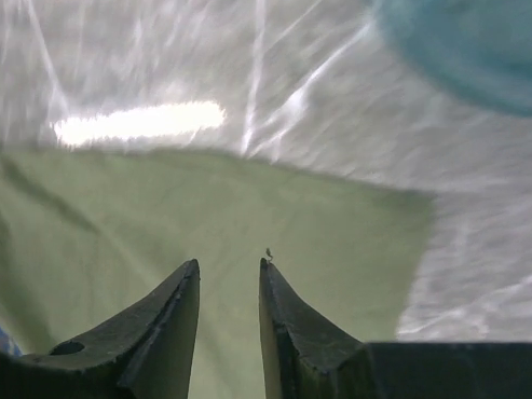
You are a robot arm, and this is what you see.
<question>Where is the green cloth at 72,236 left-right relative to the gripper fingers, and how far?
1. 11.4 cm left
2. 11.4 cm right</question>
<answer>1</answer>
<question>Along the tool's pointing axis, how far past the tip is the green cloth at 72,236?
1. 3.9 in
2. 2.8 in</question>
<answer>1</answer>
